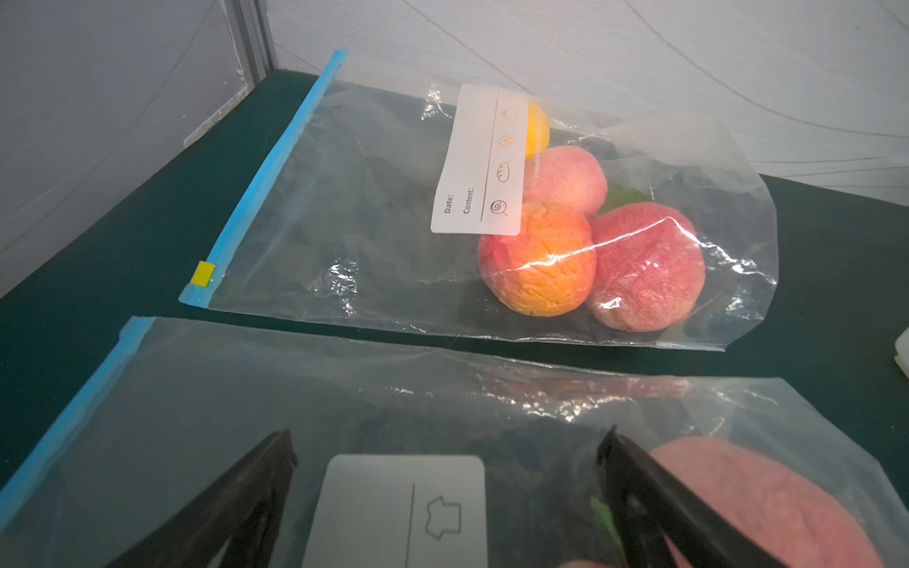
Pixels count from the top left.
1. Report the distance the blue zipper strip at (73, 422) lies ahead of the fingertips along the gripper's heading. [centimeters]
3.3 centimeters
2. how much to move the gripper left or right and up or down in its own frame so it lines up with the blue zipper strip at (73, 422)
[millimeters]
left: 163 millimeters, down: 28 millimeters
